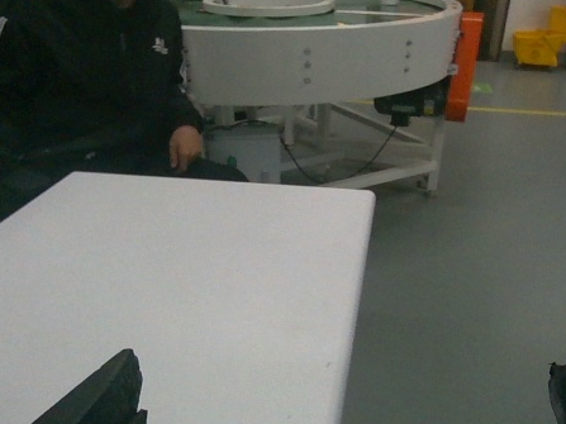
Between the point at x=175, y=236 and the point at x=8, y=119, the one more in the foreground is the point at x=175, y=236.
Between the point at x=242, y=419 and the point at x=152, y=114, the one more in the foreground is the point at x=242, y=419.
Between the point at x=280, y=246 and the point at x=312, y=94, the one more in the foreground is the point at x=280, y=246.
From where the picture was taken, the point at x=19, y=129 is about 4.2 ft away.
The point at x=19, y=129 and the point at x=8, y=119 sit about 0.1 ft from each other.
